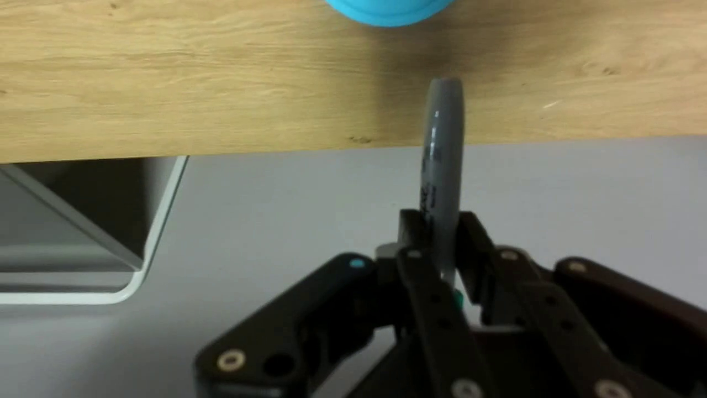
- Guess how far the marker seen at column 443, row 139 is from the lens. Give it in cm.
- 15.1 centimetres
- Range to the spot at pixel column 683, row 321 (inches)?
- 3.8 inches
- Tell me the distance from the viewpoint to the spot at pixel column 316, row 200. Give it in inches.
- 32.5 inches
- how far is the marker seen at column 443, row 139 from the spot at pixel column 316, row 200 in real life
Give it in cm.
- 68.4 centimetres
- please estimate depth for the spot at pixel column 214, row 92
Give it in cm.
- 39.5 centimetres
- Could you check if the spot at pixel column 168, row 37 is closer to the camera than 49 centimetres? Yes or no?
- yes
